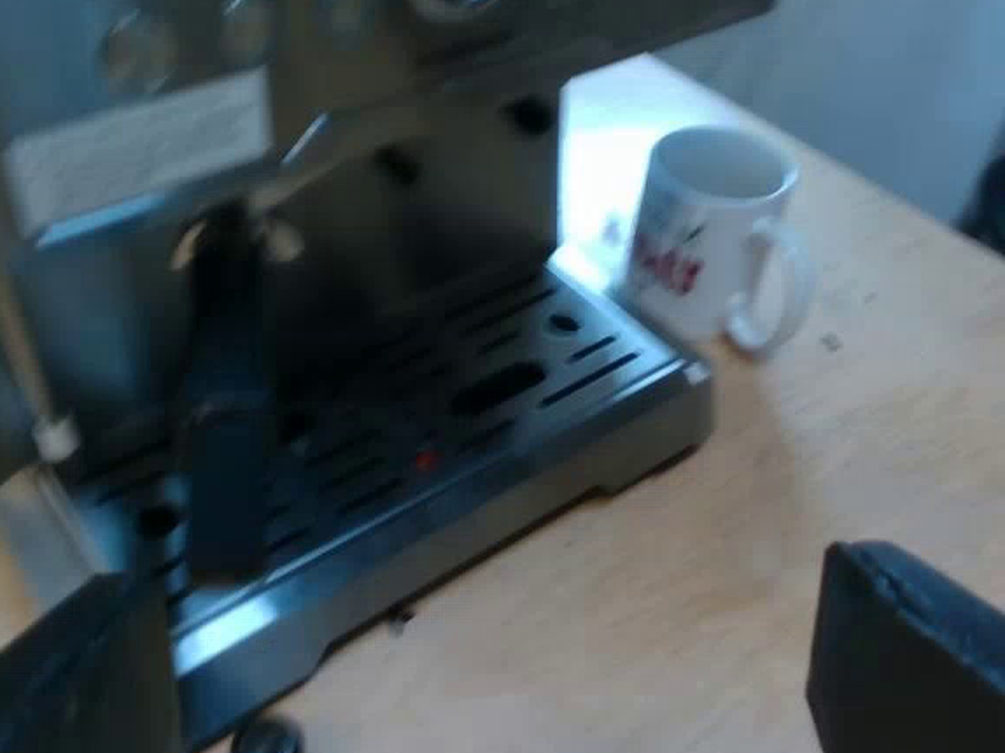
### Would pulling the espresso machine at <247, 338> to the right bring it closer to the centre of the photo?
Yes

### Which side of the image, left or right, is farther from the white mug?
Left

### If only the right half of the picture were blacked out, would the white mug be mostly blacked out too?
Yes

